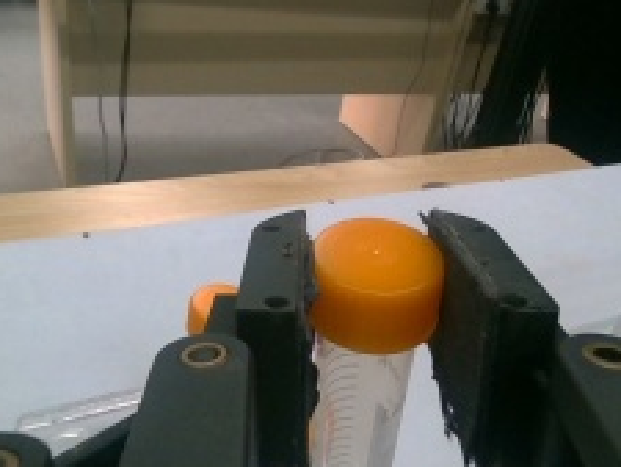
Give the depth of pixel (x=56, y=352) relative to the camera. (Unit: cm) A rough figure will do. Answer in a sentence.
Relative to the camera, pixel (x=56, y=352) sits at a depth of 32 centimeters.

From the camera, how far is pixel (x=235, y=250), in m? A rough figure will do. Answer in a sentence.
From where the picture was taken, pixel (x=235, y=250) is about 0.43 meters away.

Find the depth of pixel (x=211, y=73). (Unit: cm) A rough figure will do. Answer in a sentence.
Relative to the camera, pixel (x=211, y=73) sits at a depth of 159 centimeters.

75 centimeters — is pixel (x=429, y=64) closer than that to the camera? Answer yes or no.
No

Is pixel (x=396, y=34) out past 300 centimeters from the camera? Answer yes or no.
No

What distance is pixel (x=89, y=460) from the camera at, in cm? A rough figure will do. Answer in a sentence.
Measured from the camera, pixel (x=89, y=460) is 7 centimeters away.

